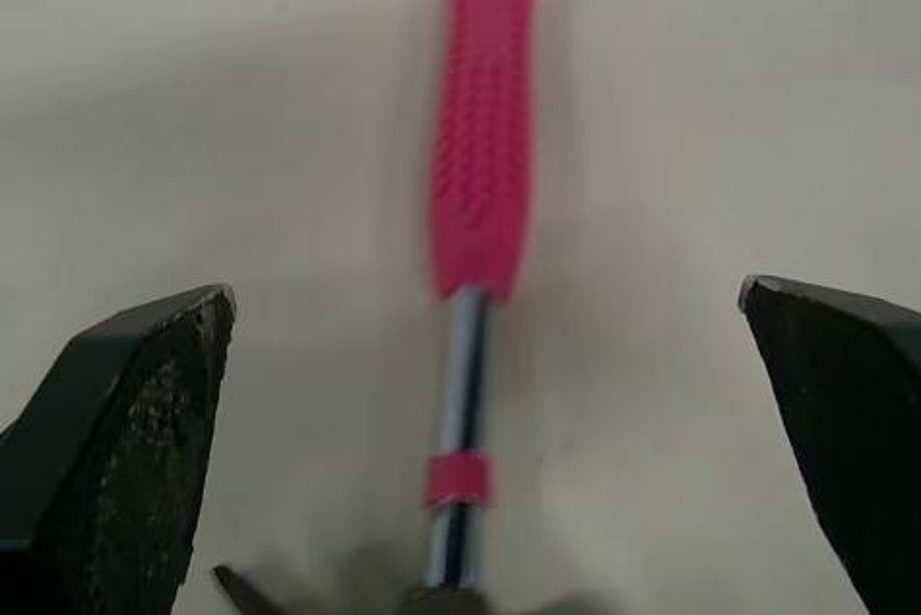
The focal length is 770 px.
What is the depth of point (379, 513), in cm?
13.6
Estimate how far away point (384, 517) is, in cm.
13.6
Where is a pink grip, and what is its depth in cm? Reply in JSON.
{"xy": [481, 169], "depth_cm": 16.8}
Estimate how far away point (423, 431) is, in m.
0.144
